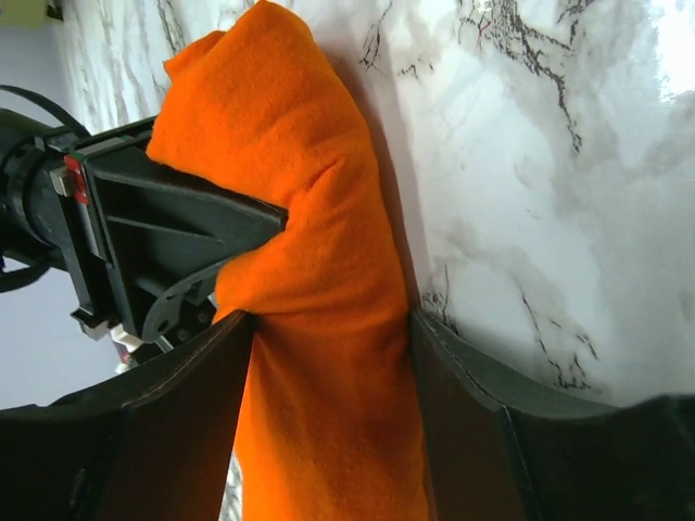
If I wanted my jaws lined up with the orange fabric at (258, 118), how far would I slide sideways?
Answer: 0.022 m left
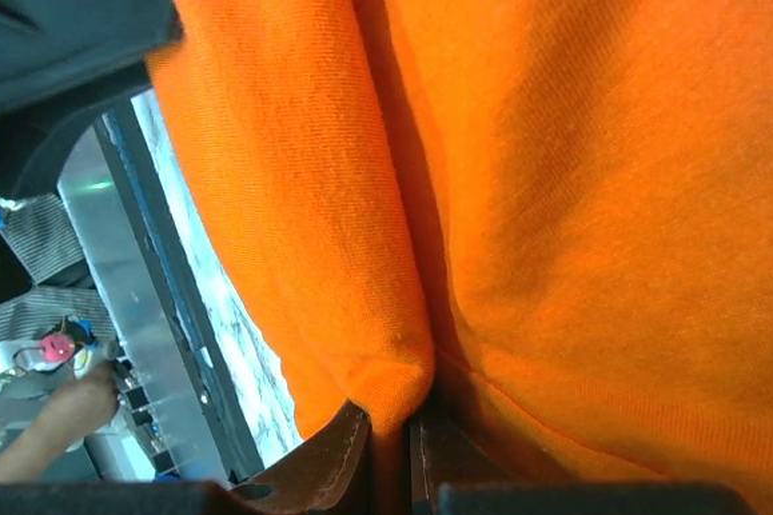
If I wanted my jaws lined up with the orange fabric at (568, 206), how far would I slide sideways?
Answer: 0.030 m right
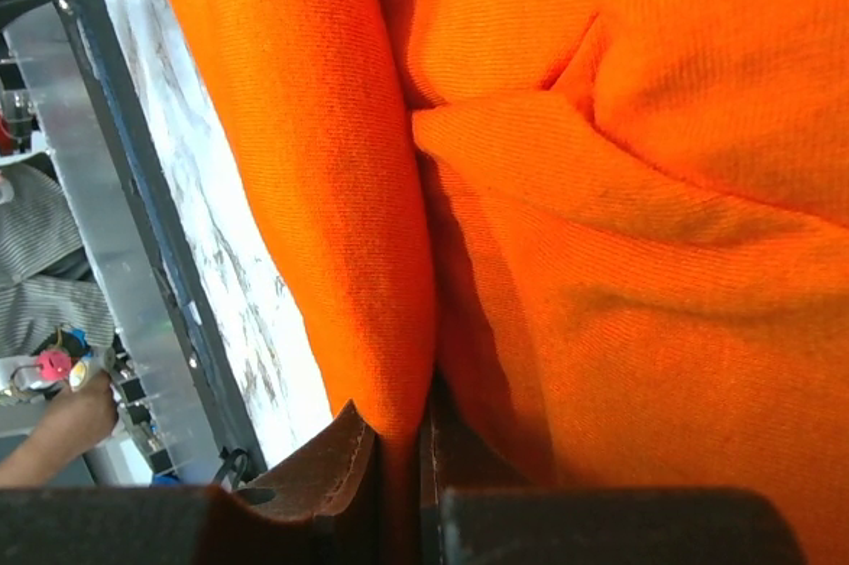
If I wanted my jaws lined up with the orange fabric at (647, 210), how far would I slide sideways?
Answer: 0.034 m right
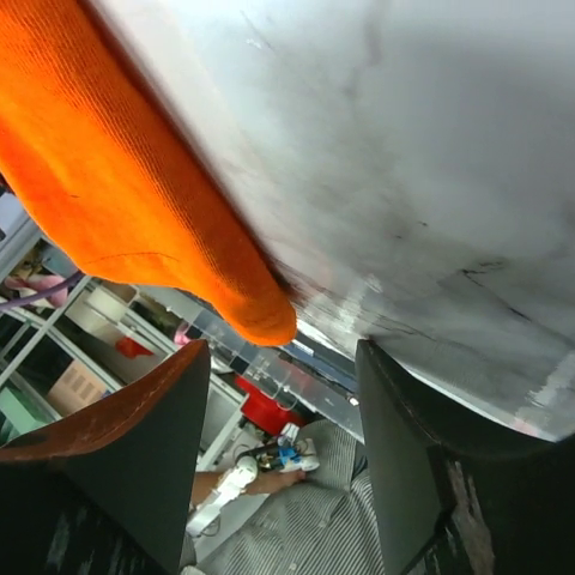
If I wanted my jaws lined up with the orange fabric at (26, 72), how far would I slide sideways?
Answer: 0.041 m left
